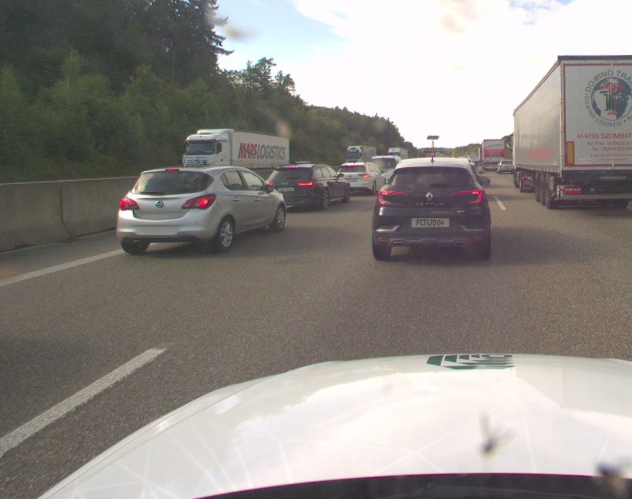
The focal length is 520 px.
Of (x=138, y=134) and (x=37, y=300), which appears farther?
(x=138, y=134)

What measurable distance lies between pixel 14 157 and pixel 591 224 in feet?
129

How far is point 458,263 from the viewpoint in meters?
7.35

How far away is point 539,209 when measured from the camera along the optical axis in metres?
14.3

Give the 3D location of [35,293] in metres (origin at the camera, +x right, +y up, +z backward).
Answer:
(-3.10, -0.42, -7.50)

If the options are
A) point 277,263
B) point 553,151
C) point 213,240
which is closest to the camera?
point 277,263

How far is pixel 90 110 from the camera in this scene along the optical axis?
49.2 meters

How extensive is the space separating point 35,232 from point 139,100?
4930cm

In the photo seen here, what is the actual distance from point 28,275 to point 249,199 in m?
3.31

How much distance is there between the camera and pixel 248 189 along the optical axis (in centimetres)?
1051

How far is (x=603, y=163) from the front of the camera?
1112cm

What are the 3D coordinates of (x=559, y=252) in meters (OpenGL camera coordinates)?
(3.82, -0.13, -7.71)

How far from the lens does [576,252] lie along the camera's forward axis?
25.3ft

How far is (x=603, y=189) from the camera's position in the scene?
11502 millimetres

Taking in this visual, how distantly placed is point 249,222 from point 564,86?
7688 millimetres

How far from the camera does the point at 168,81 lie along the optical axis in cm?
8346

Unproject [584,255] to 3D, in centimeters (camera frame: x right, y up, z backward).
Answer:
(413, -18, -745)

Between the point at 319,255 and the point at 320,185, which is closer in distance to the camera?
the point at 319,255

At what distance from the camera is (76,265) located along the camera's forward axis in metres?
9.38

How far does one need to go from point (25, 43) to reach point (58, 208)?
7935cm

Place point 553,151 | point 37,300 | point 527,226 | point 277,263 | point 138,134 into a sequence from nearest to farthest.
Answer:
1. point 37,300
2. point 277,263
3. point 527,226
4. point 553,151
5. point 138,134

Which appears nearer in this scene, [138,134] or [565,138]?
[565,138]

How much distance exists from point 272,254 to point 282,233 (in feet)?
8.30
